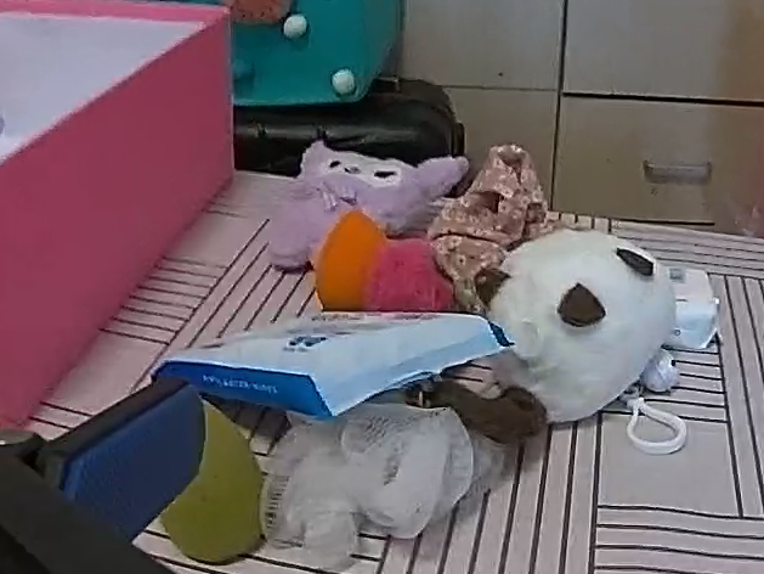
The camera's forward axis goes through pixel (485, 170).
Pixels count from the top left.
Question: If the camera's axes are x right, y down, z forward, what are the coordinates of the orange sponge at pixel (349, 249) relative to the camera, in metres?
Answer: (-0.064, 0.031, 0.407)

